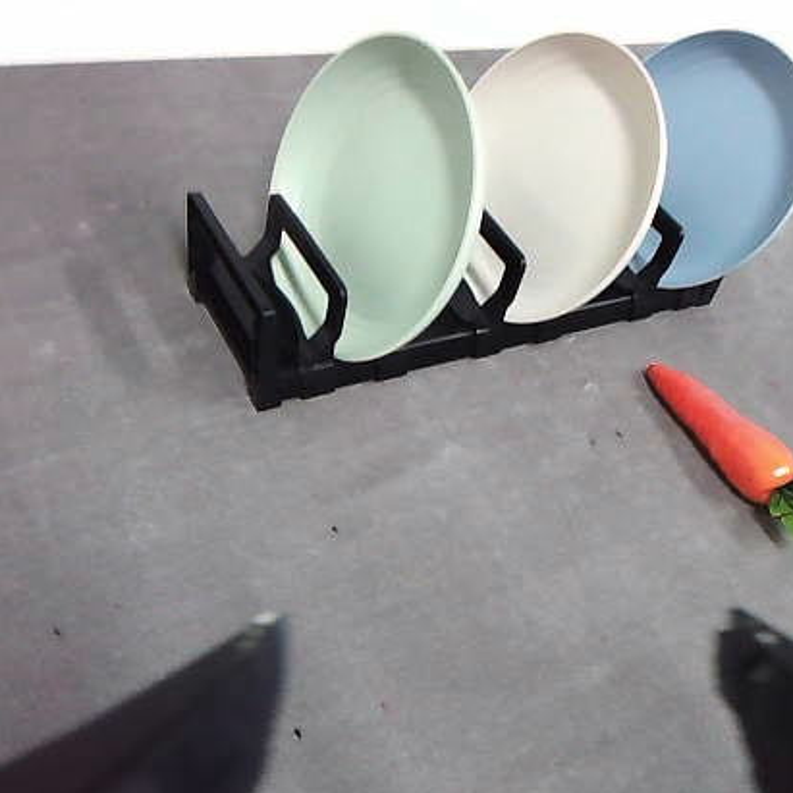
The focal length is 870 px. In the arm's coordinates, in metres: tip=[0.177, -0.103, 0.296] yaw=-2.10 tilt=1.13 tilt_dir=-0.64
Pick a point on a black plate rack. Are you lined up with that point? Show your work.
Black plate rack: at (271, 319)
Spot straight below the gripper: below the image
Offset right in the image: about -0.086 m
Offset up in the image: about 0.324 m
Image right, in the arm's axes = (cos(yaw), sin(yaw)) = (cos(-2.10), sin(-2.10)) = (-0.505, -0.863)
Image up, in the arm's axes = (-sin(yaw), cos(yaw)) = (0.863, -0.505)
Move = offset right * image right + offset up * image up = -0.086 * (-0.505, -0.863) + 0.324 * (0.863, -0.505) = (0.323, -0.089) m
New position = tip + move = (0.177, -0.103) + (0.323, -0.089) = (0.500, -0.192) m
Distance to move = sqrt(0.323^2 + (-0.089)^2) = 0.335 m
Lined up (within 0.02 m)? 0.335 >= 0.02, so no
